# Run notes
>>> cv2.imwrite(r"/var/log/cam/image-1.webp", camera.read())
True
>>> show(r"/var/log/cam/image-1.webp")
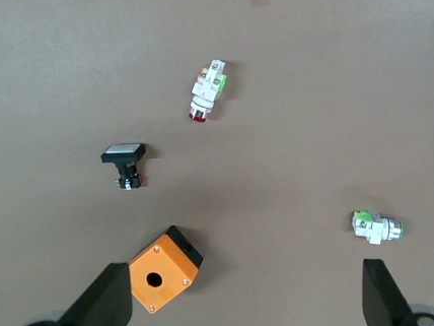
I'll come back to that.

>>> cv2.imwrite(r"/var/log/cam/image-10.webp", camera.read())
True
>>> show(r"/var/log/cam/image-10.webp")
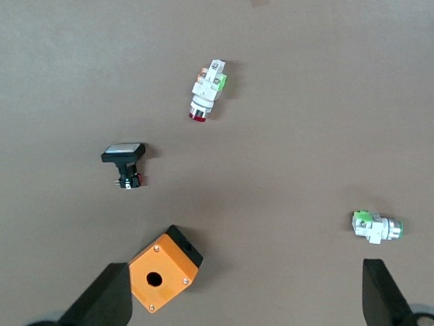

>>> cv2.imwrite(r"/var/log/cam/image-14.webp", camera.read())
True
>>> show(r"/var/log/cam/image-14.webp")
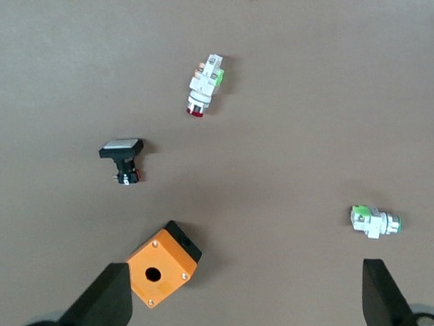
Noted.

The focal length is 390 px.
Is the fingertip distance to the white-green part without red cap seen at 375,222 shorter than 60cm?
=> yes
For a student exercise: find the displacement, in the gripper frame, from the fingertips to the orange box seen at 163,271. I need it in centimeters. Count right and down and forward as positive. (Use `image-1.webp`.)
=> -13.5, +16.6, +33.7
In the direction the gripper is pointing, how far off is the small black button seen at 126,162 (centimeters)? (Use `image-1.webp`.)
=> 35.8
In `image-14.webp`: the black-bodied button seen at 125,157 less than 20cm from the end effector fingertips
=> no
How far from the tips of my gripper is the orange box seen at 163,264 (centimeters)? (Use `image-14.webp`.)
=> 39.7
